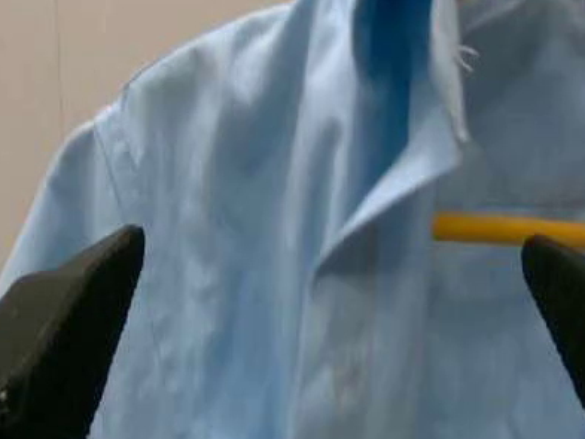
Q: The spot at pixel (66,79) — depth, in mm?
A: 531 mm.
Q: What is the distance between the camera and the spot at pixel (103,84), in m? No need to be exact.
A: It's about 0.55 m away.
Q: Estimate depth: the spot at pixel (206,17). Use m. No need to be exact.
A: 0.63 m or so.
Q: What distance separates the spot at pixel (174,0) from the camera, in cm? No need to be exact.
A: Somewhere near 60 cm.
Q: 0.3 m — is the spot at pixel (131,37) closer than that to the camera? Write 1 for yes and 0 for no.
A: 0
